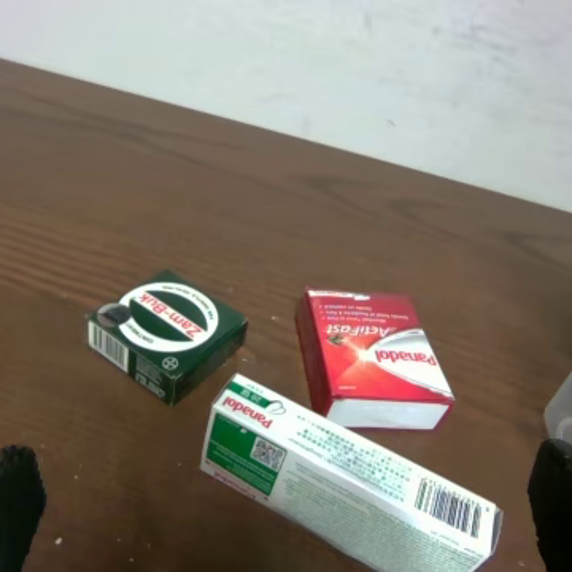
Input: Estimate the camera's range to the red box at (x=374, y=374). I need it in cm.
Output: The red box at (x=374, y=374) sits about 28.1 centimeters away.
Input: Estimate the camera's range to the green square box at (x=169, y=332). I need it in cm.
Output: The green square box at (x=169, y=332) sits about 28.0 centimeters away.
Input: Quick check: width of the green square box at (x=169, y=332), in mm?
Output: Around 66 millimeters, I'd say.
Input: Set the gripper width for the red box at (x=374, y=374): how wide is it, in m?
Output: It measures about 0.077 meters.
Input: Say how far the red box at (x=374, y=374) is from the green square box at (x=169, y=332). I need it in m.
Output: 0.113 meters or so.
